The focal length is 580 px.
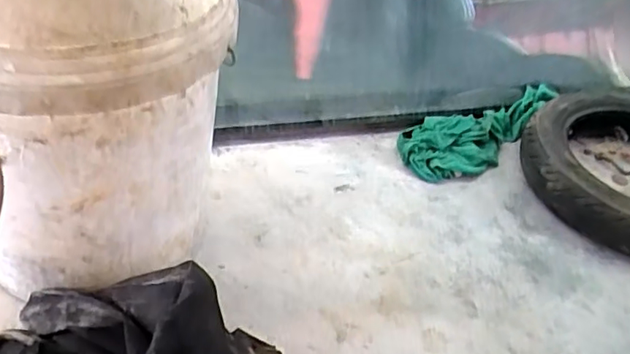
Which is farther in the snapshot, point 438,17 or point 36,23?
point 438,17

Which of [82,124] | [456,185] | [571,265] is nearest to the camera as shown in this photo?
[82,124]

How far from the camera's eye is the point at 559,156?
903 mm

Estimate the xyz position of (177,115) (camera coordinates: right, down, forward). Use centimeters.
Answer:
(-13.2, -6.0, 56.3)

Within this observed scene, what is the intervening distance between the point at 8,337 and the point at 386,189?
542mm

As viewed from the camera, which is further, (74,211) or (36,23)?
(36,23)

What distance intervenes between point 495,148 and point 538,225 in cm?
16.2

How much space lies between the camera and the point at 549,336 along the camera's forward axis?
2.342 ft

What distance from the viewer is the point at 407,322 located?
720mm

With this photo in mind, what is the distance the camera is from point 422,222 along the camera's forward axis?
0.847 meters

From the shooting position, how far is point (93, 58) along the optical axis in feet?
1.457

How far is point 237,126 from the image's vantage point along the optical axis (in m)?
0.927

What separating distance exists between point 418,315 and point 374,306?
0.055 metres

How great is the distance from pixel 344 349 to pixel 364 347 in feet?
0.081

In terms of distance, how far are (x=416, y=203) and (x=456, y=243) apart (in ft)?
0.286

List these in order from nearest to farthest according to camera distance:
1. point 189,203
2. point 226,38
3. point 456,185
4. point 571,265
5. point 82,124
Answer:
point 82,124, point 226,38, point 189,203, point 571,265, point 456,185

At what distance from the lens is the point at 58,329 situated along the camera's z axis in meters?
0.578

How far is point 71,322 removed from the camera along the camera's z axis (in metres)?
0.573

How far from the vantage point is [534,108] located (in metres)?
1.037

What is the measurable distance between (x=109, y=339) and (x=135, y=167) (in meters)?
0.172

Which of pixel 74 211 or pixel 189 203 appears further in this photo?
pixel 189 203

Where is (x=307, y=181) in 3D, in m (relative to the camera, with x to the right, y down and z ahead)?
(-0.012, 0.007, 0.895)

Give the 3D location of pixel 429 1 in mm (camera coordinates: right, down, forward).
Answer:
(200, -307, 1018)
